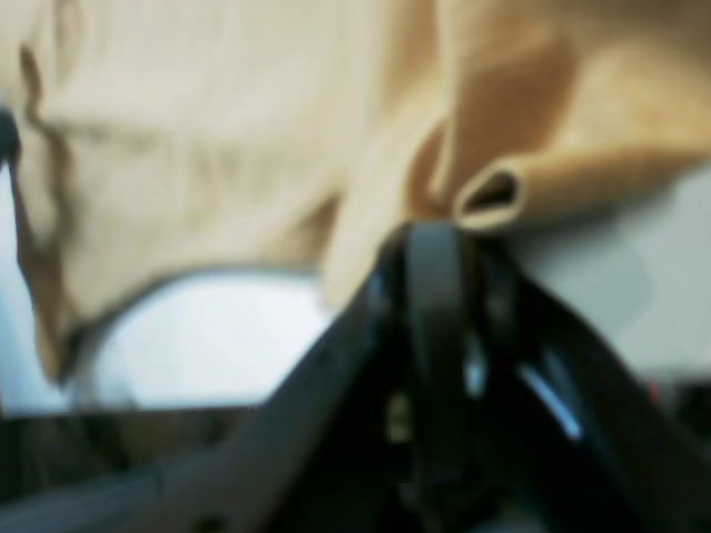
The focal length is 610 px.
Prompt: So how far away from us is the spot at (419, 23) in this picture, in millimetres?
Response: roughly 167 mm

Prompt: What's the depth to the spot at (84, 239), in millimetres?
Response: roughly 392 mm

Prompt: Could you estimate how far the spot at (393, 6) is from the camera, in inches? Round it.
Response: roughly 7 in

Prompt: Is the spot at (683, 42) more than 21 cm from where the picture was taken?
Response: no

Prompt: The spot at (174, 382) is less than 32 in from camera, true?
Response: yes

